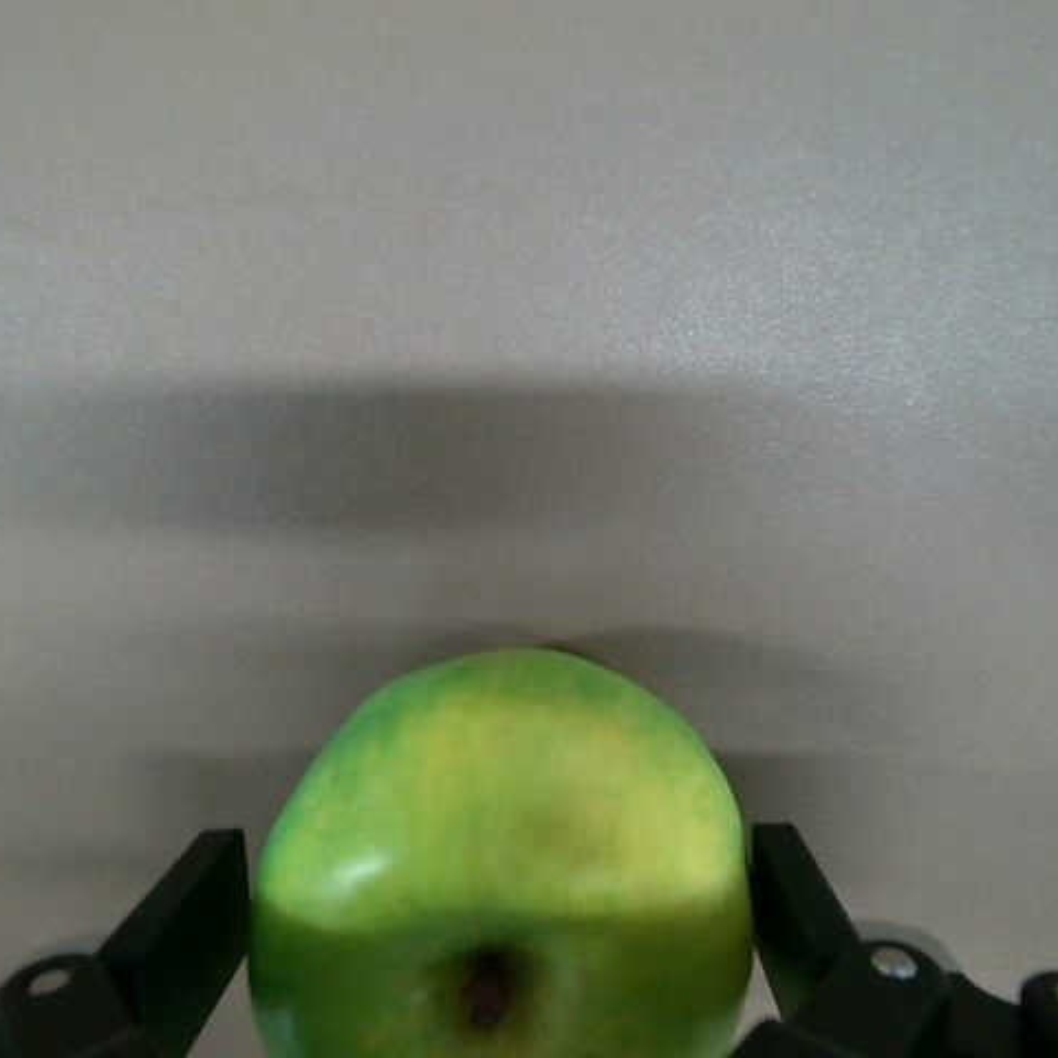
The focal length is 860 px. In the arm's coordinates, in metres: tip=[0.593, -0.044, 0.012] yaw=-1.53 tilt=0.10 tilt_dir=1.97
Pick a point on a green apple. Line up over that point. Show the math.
Green apple: at (503, 869)
Going straight down, the gripper lands at: (500, 843)
Offset right in the picture: about 0.008 m
Offset up in the picture: about 0.024 m, ignoring height (the point only appears below the landing spot because of the viewpoint)
Picture right, in the arm's axes = (cos(yaw), sin(yaw)) = (cos(-1.53), sin(-1.53)) = (0.041, -0.999)
Picture up, in the arm's axes = (-sin(yaw), cos(yaw)) = (0.999, 0.041)
Move = offset right * picture right + offset up * picture up = 0.008 * (0.041, -0.999) + 0.024 * (0.999, 0.041) = (0.024, -0.007) m
Target = tip + move = (0.593, -0.044) + (0.024, -0.007) = (0.617, -0.051) m
Length of the move = sqrt(0.024^2 + (-0.007)^2) = 0.025 m
Lined up to begin with (within 0.02 m)? 0.025 >= 0.02, so no
